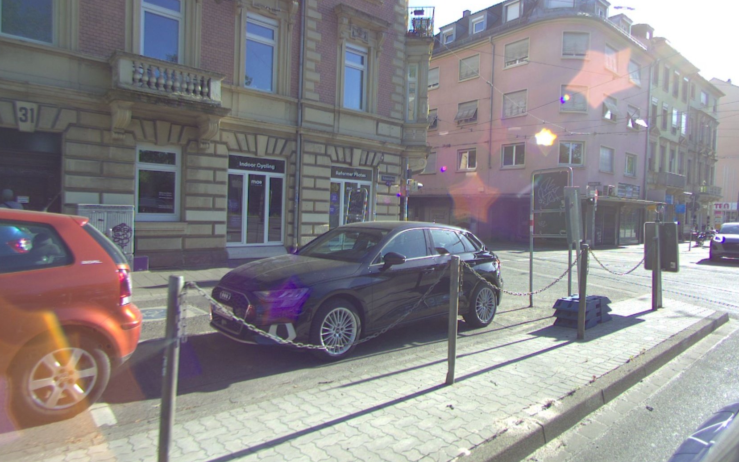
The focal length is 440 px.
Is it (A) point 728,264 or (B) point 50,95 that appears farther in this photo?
(A) point 728,264

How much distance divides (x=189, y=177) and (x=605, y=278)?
10.7m

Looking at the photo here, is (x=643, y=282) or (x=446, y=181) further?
(x=446, y=181)

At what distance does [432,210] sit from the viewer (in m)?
33.3

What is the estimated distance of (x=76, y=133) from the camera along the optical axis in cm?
951

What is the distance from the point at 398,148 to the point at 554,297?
340 inches

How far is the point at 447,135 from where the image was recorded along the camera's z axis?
32.1 meters

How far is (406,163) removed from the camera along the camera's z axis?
15.7m

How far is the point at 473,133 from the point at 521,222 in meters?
6.77

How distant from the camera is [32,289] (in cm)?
295

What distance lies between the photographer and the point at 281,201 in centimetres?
1333

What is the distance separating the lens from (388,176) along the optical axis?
1561 centimetres

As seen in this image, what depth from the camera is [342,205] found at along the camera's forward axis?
14.7 m

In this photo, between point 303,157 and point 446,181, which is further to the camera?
point 446,181

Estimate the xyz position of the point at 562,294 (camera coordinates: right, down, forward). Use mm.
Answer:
(3800, 1203, 9015)

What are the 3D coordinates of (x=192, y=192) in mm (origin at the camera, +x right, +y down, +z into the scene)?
(-4642, -973, 11351)

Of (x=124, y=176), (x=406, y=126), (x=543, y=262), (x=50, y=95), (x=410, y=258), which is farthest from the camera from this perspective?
(x=406, y=126)

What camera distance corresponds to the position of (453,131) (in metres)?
31.6

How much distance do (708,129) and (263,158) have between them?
4535 centimetres

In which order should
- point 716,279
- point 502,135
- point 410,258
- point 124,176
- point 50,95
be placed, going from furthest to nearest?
point 502,135, point 716,279, point 124,176, point 50,95, point 410,258

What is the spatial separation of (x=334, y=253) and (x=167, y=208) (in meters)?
7.65

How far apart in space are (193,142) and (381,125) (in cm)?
660

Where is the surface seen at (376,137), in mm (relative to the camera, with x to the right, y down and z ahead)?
(224, -3110, 15173)
